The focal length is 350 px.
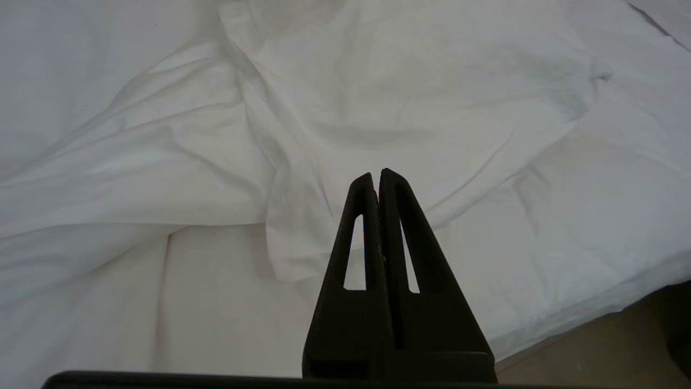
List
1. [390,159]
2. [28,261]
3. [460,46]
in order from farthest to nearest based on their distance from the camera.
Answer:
[460,46], [390,159], [28,261]

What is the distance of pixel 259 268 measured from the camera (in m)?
0.221

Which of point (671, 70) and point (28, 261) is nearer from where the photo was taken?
point (28, 261)

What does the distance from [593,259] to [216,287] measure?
396 millimetres

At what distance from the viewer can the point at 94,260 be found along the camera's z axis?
183 mm

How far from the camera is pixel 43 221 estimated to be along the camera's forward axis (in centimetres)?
16.3

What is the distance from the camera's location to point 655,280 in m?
0.458

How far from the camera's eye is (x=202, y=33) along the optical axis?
0.391 m

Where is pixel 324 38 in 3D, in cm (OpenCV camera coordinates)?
(-1.5, -12.1, 26.7)

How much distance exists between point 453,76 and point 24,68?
388 millimetres

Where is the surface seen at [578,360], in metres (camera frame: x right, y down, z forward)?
(0.562, 0.390, 0.833)

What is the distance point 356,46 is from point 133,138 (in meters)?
0.167

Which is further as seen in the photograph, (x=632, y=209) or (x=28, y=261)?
(x=632, y=209)

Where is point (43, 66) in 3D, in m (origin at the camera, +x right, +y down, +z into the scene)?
(-0.282, -0.123, 0.329)

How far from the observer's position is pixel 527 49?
32.7 centimetres

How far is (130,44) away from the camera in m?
0.365

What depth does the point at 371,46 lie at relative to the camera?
271 millimetres

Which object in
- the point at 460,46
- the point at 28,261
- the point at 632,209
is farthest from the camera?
the point at 632,209

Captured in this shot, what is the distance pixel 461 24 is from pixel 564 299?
0.296 metres

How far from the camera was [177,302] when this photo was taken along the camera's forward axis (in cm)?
20.1

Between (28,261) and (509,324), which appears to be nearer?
(28,261)

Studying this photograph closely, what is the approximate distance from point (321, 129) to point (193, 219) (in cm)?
10.3

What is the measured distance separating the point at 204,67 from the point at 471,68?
219mm
